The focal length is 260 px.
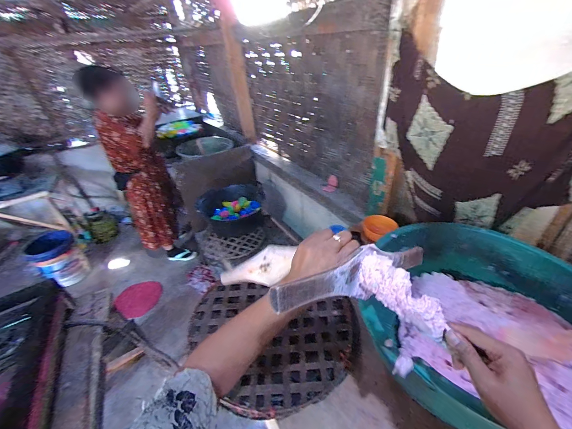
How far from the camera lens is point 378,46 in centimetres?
93.8

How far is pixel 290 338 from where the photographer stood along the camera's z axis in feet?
1.915

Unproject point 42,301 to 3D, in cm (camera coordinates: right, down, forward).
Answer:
(-86.9, 31.1, 91.5)

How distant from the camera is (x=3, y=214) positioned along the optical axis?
1937 mm

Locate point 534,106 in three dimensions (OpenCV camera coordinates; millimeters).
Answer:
(511, -223, 528)

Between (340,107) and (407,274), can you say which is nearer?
(407,274)

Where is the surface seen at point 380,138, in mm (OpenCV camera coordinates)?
(347, -279, 947)

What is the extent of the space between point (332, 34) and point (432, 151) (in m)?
0.656

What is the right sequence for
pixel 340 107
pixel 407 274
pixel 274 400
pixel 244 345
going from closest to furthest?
pixel 407 274
pixel 244 345
pixel 274 400
pixel 340 107

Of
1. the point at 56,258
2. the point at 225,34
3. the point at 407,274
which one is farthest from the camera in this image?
the point at 56,258

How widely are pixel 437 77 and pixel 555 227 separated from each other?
18.10 inches

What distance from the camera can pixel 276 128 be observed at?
1923mm

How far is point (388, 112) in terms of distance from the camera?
0.842 m

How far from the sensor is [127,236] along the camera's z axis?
2427 millimetres

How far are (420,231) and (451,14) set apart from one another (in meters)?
0.584

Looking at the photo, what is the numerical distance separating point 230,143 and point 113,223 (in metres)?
1.364

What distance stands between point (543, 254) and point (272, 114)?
5.287 feet

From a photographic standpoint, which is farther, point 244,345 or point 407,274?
point 244,345

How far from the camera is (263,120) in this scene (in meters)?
2.021

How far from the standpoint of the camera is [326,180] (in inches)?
57.75

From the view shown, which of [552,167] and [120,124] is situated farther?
[120,124]

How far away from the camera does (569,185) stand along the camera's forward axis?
1.730 ft

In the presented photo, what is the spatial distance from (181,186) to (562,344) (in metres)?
2.044
